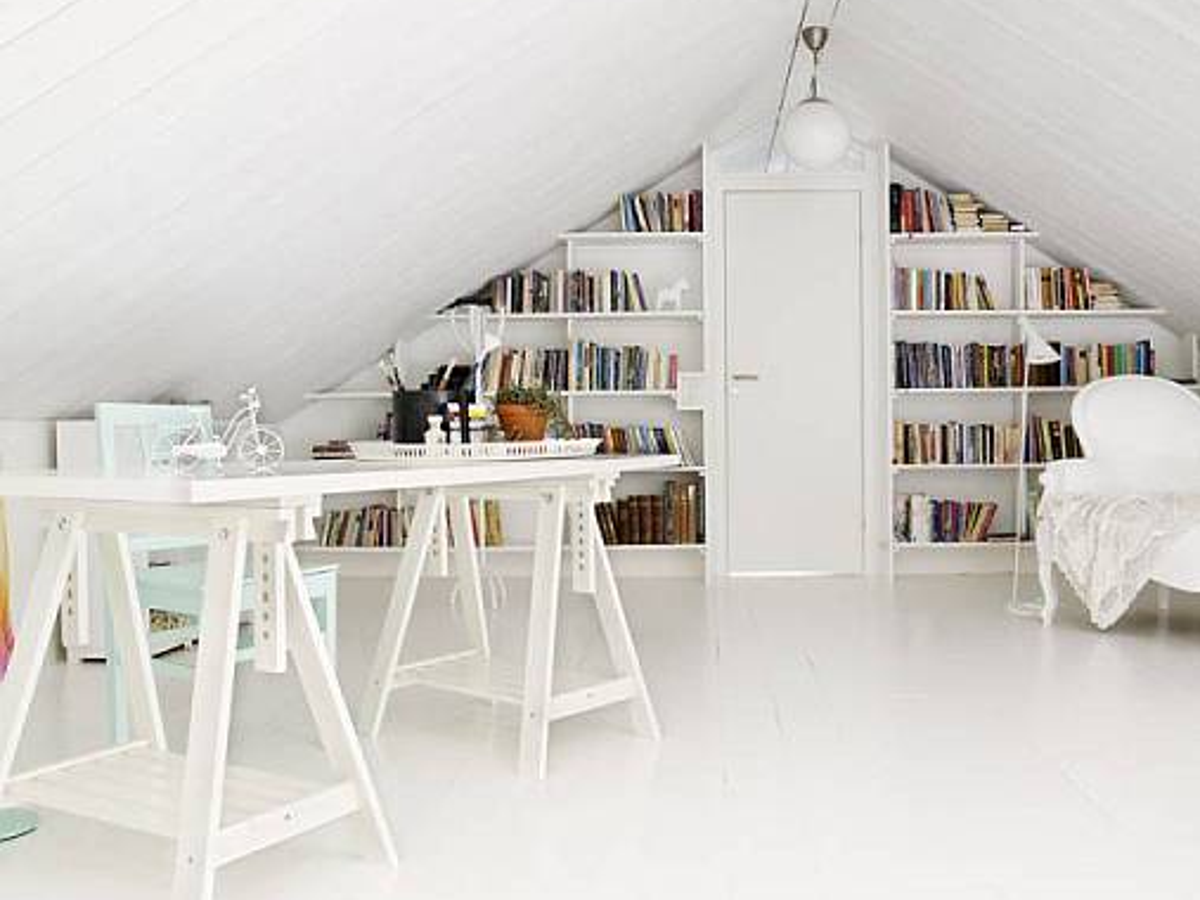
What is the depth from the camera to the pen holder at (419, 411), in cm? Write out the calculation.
Edges: (391, 399), (455, 399)
Real size across the line of sight ≈ 15.5 cm
Apparent size = 455 − 391 = 64 px
Focal length ≈ 1250 px
Distance from the camera = focal length × real size / apparent size = 1250 × 15.5 / 64 = 302.7 cm
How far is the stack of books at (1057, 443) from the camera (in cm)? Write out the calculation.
Edges: (1025, 451), (1082, 451)
Real size across the line of sight ≈ 28.6 cm
Apparent size = 1082 − 1025 = 57 px
Distance from the camera = focal length × real size / apparent size = 1250 × 28.6 / 57 = 627.2 cm
